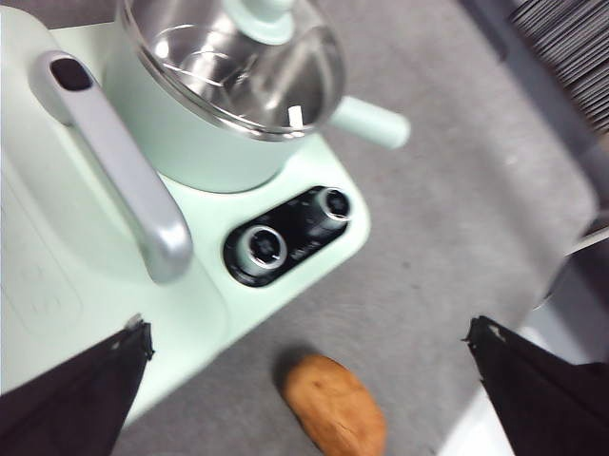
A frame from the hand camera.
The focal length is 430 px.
the potato at 335,408 vertical offset from gripper line, end-effector frame:
down: 0.170 metres
the potato at 335,408 forward offset from the gripper tips along the tool axis:
0.153 metres
approach-axis distance from the jaw tips to the knob at 261,246:
0.185 metres
the knob at 261,246 sideways correction:
left: 0.038 metres
